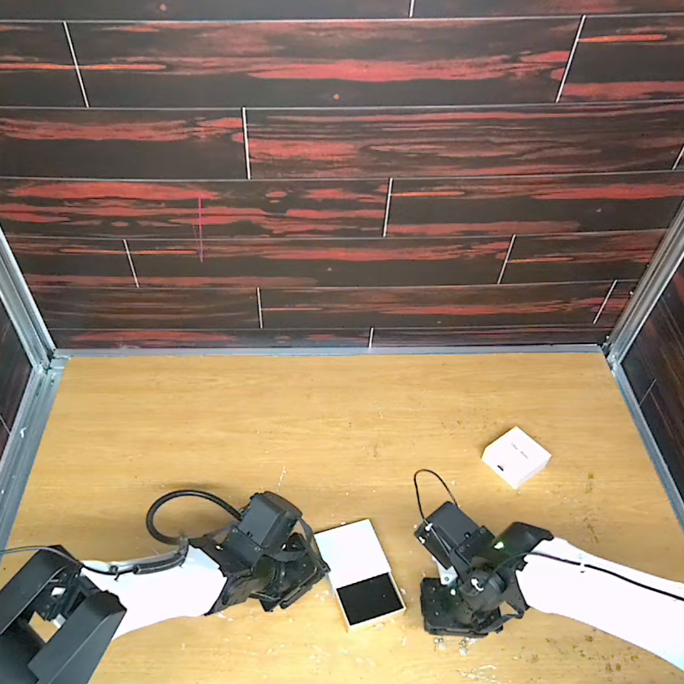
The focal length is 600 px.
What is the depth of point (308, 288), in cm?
111.5
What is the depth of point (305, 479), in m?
1.035
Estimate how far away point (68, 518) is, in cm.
99.4
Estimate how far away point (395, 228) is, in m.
1.021
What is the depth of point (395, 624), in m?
0.879
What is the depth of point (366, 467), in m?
1.055
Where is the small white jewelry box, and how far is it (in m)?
(515, 458), 1.030 m
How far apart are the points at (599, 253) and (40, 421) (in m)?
1.082
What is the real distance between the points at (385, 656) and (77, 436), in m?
0.672
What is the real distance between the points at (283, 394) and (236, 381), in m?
0.099
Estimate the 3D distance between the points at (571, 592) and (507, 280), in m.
0.697
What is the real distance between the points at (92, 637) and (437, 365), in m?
0.908
